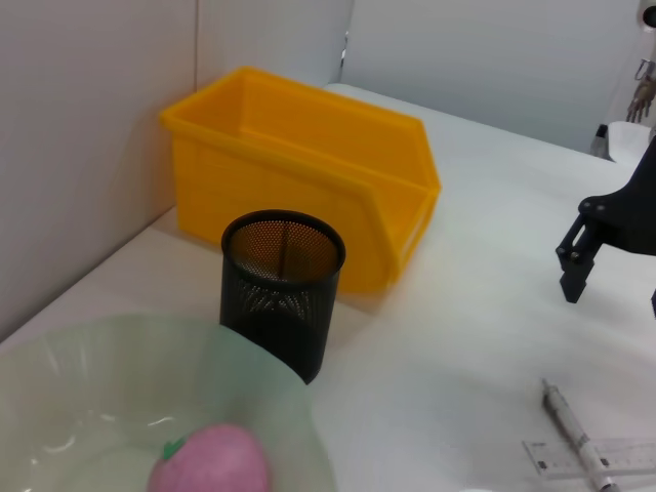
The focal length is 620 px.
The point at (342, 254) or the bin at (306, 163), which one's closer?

The point at (342, 254) is the nearer one.

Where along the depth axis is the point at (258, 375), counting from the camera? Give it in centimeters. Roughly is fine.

About 40 centimeters from the camera.

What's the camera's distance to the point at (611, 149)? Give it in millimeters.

Around 2057 millimeters.

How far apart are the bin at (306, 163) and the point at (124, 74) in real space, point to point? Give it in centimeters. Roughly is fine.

My estimate is 15 centimeters.

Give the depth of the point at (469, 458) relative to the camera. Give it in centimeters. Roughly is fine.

42 centimeters.

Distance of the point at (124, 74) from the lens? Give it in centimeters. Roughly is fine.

The point at (124, 74) sits about 47 centimeters away.

